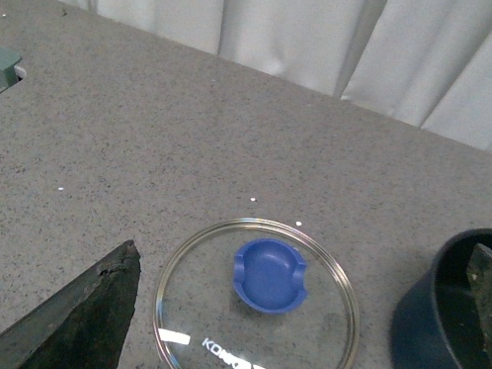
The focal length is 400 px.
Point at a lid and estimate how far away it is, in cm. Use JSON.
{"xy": [255, 350], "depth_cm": 30.0}
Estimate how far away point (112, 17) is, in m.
0.601
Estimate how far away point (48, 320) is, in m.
0.071
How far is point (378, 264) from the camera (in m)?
0.384
